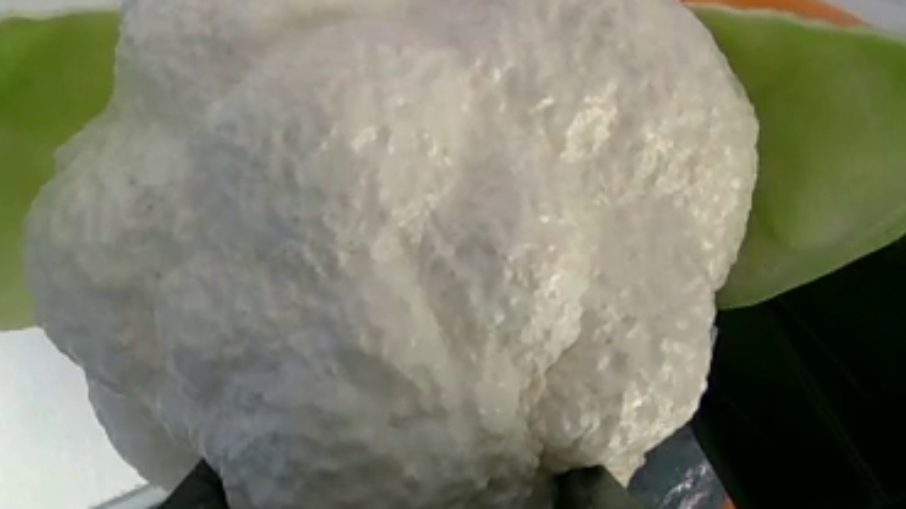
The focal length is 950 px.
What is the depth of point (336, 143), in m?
0.103
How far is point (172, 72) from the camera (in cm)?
11.3
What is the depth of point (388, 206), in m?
0.104
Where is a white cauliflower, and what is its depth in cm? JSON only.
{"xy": [388, 238], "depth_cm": 10.5}
